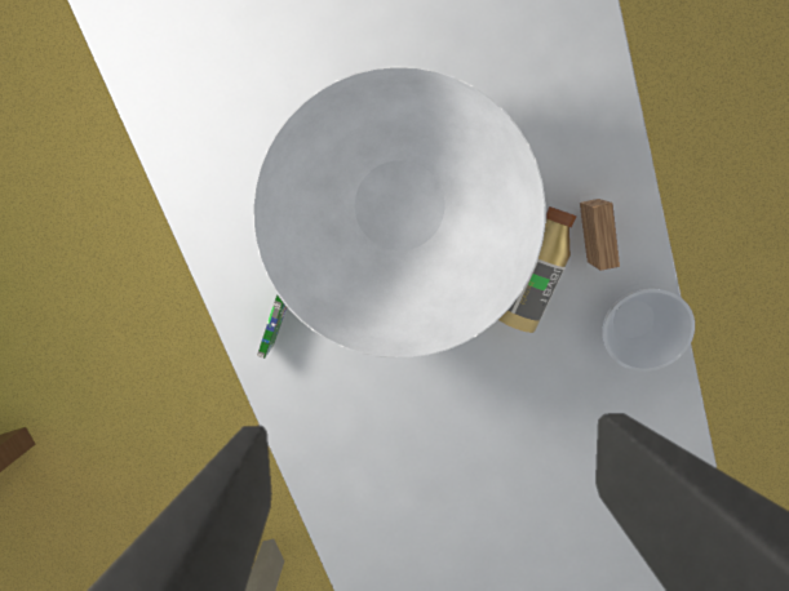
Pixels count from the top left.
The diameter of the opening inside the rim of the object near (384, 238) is 25 cm.
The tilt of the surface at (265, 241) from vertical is 7°.
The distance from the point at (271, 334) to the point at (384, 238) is 17 cm.
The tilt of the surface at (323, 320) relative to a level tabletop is 80°.
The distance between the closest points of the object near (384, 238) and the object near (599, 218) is 9 cm.
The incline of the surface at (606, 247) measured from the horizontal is 0°.
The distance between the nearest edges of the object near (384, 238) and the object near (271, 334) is 6 cm.
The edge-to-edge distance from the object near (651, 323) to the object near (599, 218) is 3 cm.
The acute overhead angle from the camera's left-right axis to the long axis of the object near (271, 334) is 69°.
